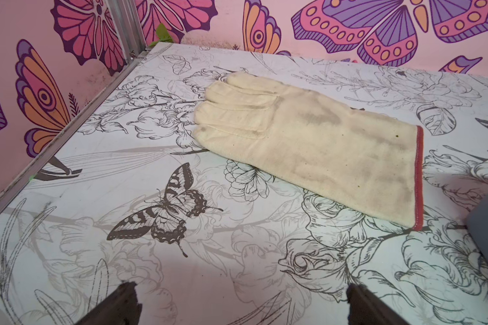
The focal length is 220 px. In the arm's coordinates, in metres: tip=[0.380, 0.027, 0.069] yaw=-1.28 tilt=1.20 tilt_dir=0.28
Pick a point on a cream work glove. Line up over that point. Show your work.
Cream work glove: pixel (314, 144)
Going straight down, the gripper lands at: (242, 323)
Offset right in the picture ≈ 0.072 m
Offset up in the picture ≈ 0.143 m
Picture right, in the arm's axes = (cos(yaw), sin(yaw)) = (cos(-1.28), sin(-1.28)) = (0.287, -0.958)
Picture up, in the arm's axes = (-sin(yaw), cos(yaw)) = (0.958, 0.287)
Move = offset right × picture right + offset up × picture up = 0.072 × (0.287, -0.958) + 0.143 × (0.958, 0.287) = (0.158, -0.028) m
Target = tip + move = (0.380, 0.027) + (0.158, -0.028) = (0.538, -0.001) m
Distance to move = √(0.158² + (-0.028)²) = 0.160 m
Lined up before moving (within 0.02 m)? 0.160 ≥ 0.02, so no
